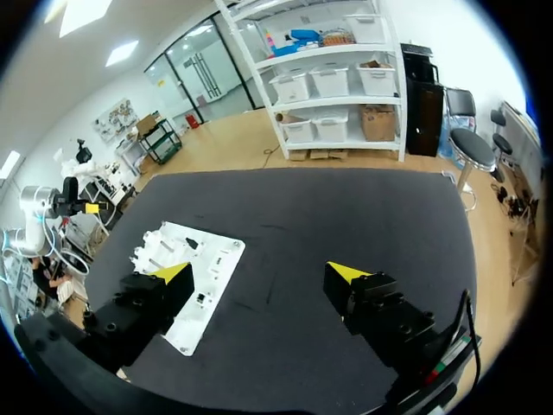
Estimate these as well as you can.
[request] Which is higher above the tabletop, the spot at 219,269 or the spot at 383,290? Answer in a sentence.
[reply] It's the spot at 383,290.
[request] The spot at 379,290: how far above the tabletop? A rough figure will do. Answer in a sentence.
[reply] Its height is 19 centimeters.
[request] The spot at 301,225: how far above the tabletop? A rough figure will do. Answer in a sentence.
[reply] It's 0 centimeters up.
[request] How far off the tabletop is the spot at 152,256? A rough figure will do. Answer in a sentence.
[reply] It's 2 centimeters up.
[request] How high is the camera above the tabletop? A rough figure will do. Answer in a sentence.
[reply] It's 29 centimeters up.
